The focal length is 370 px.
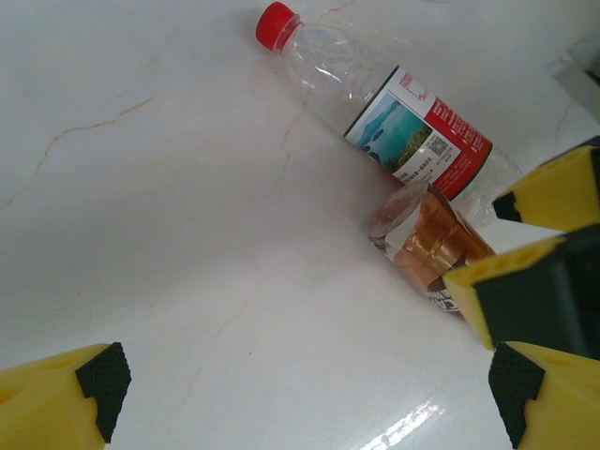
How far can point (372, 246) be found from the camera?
0.282m

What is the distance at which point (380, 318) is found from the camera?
0.268 metres

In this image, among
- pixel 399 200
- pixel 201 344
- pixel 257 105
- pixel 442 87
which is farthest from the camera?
pixel 442 87

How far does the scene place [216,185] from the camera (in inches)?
10.35

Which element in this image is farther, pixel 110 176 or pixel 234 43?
pixel 234 43

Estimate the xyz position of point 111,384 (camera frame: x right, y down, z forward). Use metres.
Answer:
(-0.046, 0.039, 0.089)

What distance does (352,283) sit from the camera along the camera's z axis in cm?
26.9

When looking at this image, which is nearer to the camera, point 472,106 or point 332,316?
point 332,316

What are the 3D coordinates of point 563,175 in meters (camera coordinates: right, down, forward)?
(0.155, -0.029, 0.215)

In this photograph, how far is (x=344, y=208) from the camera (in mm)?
285

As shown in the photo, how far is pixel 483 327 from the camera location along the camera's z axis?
0.165 meters

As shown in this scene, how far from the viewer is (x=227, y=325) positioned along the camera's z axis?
0.239m

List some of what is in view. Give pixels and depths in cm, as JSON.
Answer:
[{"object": "table", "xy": [187, 234], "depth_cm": 24.8}]

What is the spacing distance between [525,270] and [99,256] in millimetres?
231

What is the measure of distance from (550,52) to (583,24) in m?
0.081

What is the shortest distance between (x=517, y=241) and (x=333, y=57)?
22.1cm

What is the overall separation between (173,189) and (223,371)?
12.5 centimetres

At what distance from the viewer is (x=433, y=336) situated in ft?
0.902
